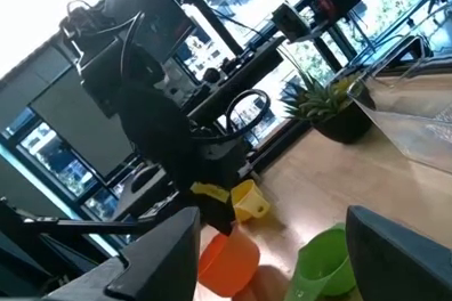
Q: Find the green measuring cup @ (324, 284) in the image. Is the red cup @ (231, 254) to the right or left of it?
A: Left.
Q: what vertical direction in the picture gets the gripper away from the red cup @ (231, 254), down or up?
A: Up.
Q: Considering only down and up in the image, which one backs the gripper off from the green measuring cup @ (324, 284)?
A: Up.
